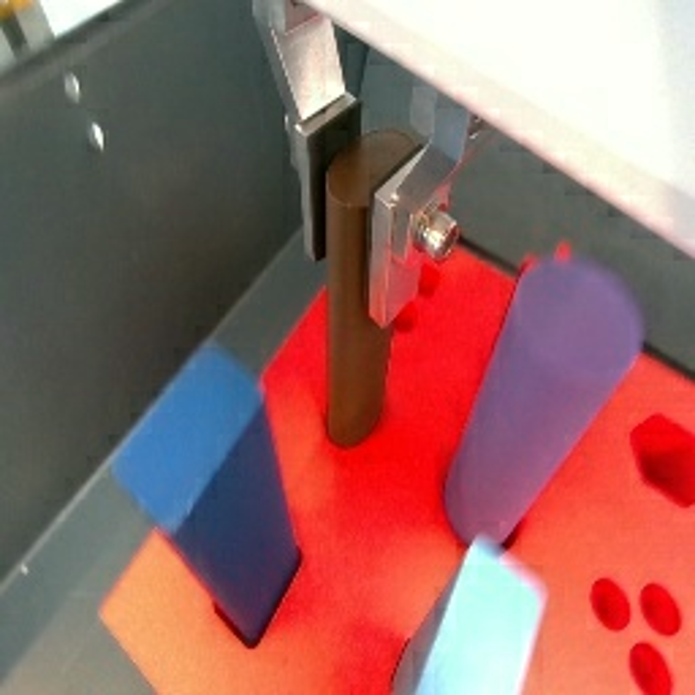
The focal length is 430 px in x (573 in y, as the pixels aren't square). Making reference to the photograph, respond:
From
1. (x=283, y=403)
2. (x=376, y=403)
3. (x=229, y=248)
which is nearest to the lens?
(x=376, y=403)

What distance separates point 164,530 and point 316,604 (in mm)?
102

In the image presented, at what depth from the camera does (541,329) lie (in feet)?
0.351

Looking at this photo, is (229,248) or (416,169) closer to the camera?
(416,169)

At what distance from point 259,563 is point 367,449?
0.080 meters

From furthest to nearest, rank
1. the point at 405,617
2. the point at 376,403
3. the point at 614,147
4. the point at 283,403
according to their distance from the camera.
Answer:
the point at 283,403
the point at 376,403
the point at 405,617
the point at 614,147

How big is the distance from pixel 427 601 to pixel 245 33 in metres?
0.258

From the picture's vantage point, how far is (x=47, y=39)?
191 mm

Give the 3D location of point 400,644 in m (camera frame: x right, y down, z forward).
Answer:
(0.024, 0.087, 0.164)

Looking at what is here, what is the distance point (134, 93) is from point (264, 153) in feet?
0.307

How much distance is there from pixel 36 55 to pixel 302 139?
5.83 inches

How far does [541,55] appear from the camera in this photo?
0.062m

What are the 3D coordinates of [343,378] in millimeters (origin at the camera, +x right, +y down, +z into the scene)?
(2, 10, 172)

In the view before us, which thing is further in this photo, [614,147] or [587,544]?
[587,544]

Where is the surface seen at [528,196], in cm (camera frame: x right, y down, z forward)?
(13.9, -8.3, 31.0)

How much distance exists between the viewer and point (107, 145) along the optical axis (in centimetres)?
21.5

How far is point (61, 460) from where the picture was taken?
230 mm

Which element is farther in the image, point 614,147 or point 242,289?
point 242,289

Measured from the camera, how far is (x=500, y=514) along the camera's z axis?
0.492 feet

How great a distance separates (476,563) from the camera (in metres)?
0.082

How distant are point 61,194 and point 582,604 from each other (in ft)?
0.890

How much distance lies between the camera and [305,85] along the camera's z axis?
121 millimetres

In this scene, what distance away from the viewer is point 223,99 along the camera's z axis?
0.260 metres
